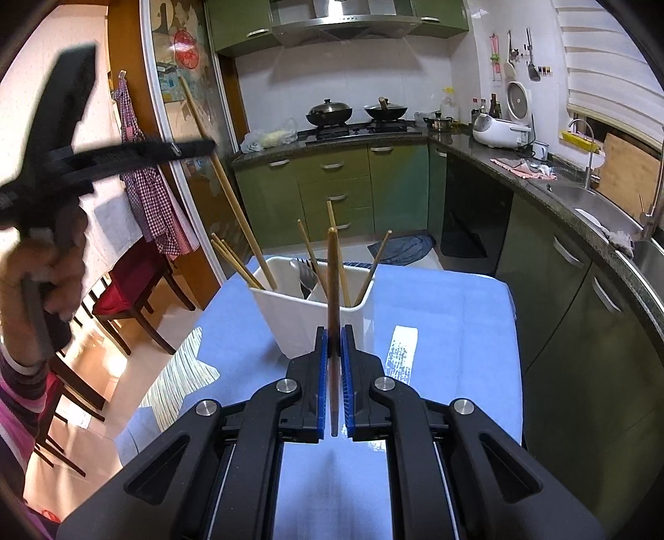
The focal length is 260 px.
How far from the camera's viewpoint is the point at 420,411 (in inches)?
2.61

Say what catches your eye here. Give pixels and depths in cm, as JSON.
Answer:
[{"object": "holder", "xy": [307, 324], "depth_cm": 28.6}, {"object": "red chair", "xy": [133, 274], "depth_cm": 107.9}, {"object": "fork", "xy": [305, 270], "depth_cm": 31.7}, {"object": "blue cloth", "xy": [436, 316], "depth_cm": 40.7}]

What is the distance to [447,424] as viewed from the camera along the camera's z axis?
6.4cm

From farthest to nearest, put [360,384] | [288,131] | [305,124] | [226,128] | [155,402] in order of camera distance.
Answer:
[305,124], [288,131], [226,128], [155,402], [360,384]

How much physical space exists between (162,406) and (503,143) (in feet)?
5.316

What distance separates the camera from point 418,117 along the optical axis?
65.05 inches

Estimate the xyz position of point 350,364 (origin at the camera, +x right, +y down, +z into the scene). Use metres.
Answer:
(0.008, 0.035, 0.096)

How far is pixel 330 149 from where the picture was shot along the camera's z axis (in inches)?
56.23

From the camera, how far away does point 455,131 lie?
56.19 inches

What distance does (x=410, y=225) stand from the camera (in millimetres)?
1785

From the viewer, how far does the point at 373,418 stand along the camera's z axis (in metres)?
0.069

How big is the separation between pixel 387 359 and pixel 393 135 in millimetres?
1459

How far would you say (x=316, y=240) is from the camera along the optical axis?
1.868m

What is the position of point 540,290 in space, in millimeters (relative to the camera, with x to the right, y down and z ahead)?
(665, 51, 604)

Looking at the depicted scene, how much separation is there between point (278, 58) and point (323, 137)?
847 millimetres

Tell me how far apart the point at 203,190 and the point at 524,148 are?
5.708ft

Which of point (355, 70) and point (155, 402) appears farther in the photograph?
point (355, 70)
